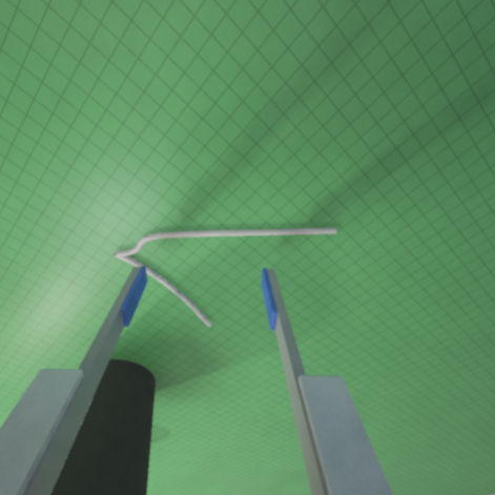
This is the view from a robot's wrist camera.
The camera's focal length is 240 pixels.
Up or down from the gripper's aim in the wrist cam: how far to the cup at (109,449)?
11.0 centimeters down

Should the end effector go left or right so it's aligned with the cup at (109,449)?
left

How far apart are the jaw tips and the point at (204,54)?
10.9 centimeters

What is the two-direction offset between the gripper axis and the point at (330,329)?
9.6 centimeters to the right, 7.3 centimeters down

